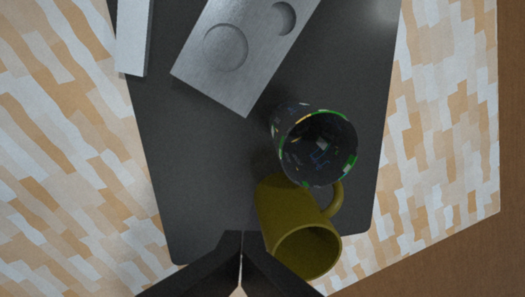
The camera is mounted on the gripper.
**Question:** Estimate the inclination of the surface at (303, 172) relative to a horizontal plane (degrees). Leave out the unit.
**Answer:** 84

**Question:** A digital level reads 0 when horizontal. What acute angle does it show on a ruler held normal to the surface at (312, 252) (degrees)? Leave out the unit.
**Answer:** 0

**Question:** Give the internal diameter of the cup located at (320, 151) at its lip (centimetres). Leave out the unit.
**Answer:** 7

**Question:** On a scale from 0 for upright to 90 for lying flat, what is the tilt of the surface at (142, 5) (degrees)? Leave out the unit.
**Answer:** 90

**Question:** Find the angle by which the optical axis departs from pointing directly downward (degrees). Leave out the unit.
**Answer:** 24

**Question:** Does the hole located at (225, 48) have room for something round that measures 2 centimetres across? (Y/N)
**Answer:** Y

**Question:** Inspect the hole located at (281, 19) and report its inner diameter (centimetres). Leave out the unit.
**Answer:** 3

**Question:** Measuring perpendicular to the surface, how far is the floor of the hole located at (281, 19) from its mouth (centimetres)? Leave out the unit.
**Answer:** 1

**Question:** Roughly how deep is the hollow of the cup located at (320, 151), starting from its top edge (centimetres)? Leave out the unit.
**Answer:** 9

